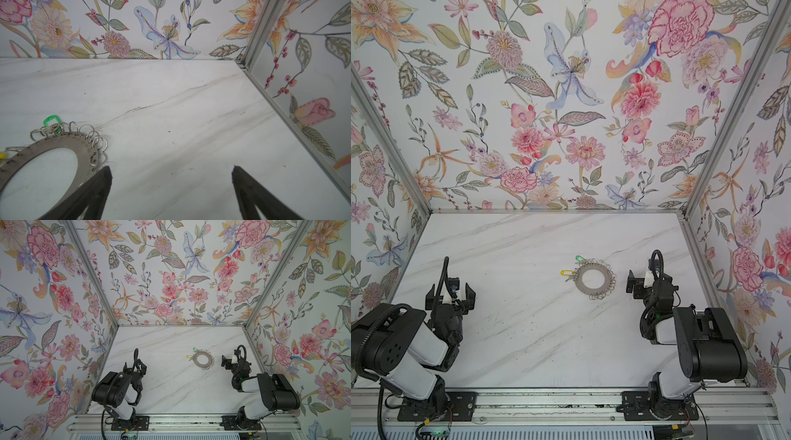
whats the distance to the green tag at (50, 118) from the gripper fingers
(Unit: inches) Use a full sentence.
The distance from the fingertips to the green tag at (50, 118) is 10.6 inches.
